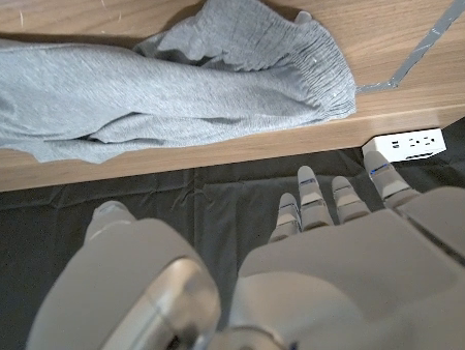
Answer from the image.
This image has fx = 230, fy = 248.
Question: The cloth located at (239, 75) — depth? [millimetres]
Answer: roughly 203 millimetres

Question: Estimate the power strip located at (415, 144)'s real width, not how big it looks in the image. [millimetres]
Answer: roughly 59 millimetres

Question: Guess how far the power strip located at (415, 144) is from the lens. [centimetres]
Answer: roughly 50.4 centimetres

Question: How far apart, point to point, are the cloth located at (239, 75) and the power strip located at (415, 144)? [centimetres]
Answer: roughly 48.3 centimetres

